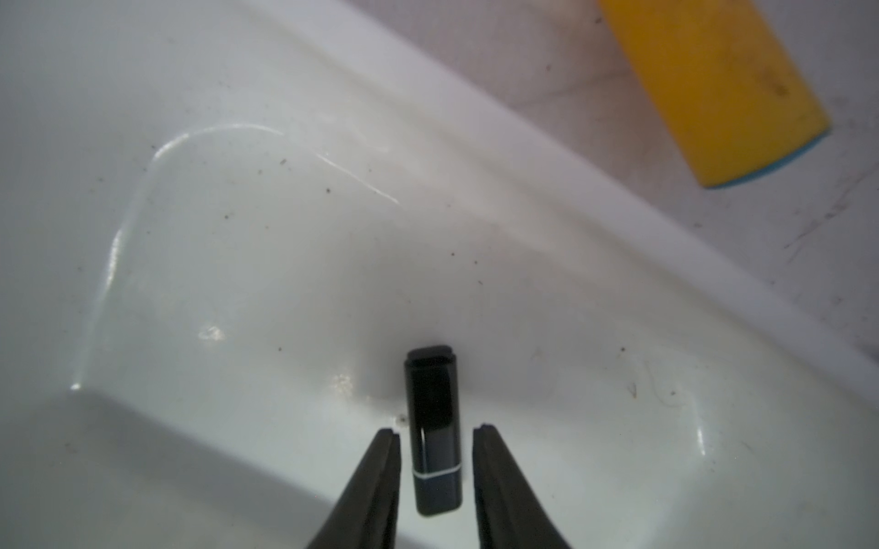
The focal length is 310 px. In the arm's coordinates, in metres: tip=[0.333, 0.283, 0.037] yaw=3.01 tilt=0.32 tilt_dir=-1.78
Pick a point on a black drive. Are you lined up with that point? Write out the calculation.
Black drive: at (431, 395)
Spot straight below the gripper: (436, 430)
Gap right in the picture: about -0.002 m
Gap up in the picture: about 0.011 m
Picture right, in the arm's axes = (cos(yaw), sin(yaw)) = (cos(3.01), sin(3.01)) = (-0.991, 0.131)
Picture up, in the arm's axes = (-sin(yaw), cos(yaw)) = (-0.131, -0.991)
Move = gap right * picture right + gap up * picture up = -0.002 * (-0.991, 0.131) + 0.011 * (-0.131, -0.991) = (0.001, -0.011) m
New position = tip + move = (0.333, 0.283) + (0.001, -0.011) = (0.334, 0.272) m
Distance to move = sqrt(0.001^2 + (-0.011)^2) = 0.011 m
Lined up (within 0.02 m)? 0.011 < 0.02, so yes
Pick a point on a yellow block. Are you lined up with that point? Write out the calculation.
Yellow block: at (708, 86)
Spot straight below the gripper: (436, 430)
Gap right in the picture: about 0.063 m
Gap up in the picture: about 0.094 m
Picture right, in the arm's axes = (cos(yaw), sin(yaw)) = (cos(3.01), sin(3.01)) = (-0.991, 0.131)
Picture up, in the arm's axes = (-sin(yaw), cos(yaw)) = (-0.131, -0.991)
Move = gap right * picture right + gap up * picture up = 0.063 * (-0.991, 0.131) + 0.094 * (-0.131, -0.991) = (-0.075, -0.085) m
New position = tip + move = (0.333, 0.283) + (-0.075, -0.085) = (0.258, 0.198) m
Distance to move = sqrt((-0.075)^2 + (-0.085)^2) = 0.113 m
Lined up (within 0.02 m)? 0.113 >= 0.02, so no
